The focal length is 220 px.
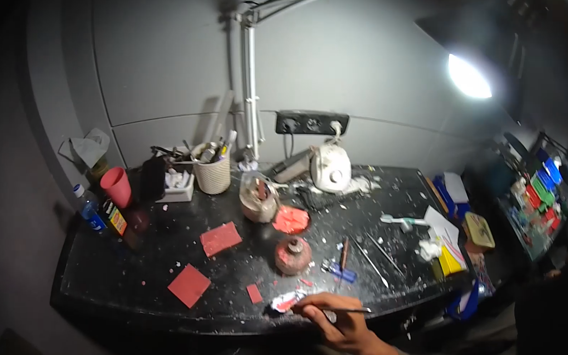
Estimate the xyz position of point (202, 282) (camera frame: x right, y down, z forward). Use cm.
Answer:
(-17.1, 20.9, 38.9)

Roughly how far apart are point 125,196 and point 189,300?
1.068 ft

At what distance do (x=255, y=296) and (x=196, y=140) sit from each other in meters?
0.459

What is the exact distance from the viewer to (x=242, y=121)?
600 millimetres

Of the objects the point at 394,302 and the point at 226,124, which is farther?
the point at 226,124

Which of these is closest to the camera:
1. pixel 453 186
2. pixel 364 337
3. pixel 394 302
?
pixel 364 337

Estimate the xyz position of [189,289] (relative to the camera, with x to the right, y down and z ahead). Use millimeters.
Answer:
(-194, 219, 372)

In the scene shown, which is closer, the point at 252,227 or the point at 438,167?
the point at 252,227

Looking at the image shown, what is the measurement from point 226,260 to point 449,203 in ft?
2.892

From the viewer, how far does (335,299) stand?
0.267m

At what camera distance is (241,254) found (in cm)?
45.0

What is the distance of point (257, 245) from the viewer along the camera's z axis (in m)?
0.477

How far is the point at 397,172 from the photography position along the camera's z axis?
0.721 m

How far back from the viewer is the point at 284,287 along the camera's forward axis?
0.403 m

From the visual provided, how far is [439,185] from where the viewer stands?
81.3 centimetres

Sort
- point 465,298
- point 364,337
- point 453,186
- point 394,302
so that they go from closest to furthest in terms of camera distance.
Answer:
point 364,337
point 394,302
point 465,298
point 453,186

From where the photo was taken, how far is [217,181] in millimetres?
532

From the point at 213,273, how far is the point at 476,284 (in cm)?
85.3

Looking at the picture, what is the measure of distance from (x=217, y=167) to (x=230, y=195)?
98 mm

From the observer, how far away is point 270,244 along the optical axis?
48.1 centimetres

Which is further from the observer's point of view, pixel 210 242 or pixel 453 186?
pixel 453 186

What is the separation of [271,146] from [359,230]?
35.4 cm

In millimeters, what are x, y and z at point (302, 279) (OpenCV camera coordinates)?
(37, 212, 421)
